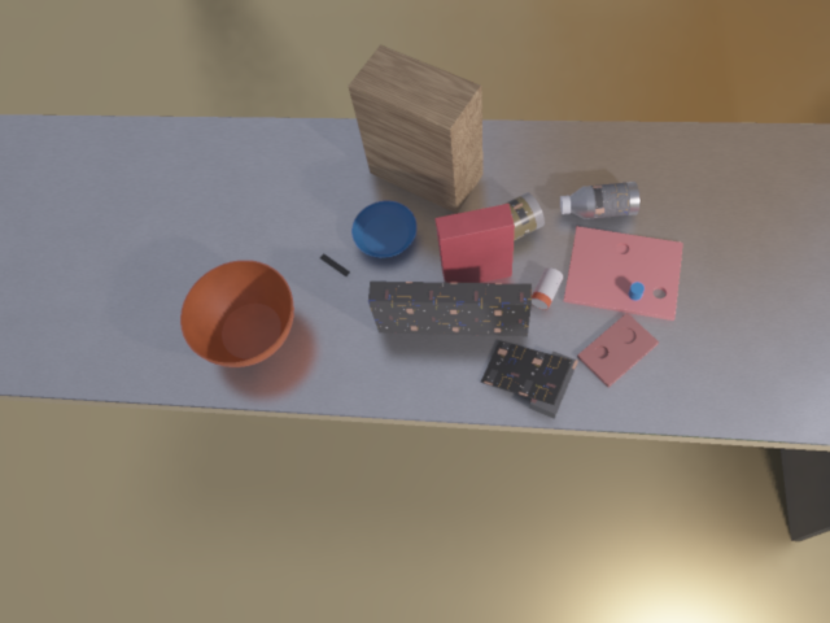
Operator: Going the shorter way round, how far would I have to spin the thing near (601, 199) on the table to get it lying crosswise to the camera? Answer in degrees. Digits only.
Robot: 3
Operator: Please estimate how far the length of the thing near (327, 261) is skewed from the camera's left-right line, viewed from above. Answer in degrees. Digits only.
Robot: 39
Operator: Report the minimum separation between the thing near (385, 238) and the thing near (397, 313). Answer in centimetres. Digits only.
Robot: 9.4
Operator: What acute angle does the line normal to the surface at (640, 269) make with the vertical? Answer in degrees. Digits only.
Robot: 0
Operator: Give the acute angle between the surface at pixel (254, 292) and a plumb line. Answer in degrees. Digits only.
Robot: 34
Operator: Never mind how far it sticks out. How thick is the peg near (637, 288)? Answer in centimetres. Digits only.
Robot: 2.2
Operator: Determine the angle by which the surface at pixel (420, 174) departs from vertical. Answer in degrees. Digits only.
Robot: 0
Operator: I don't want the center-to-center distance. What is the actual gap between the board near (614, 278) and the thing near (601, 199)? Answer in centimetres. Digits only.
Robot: 1.4
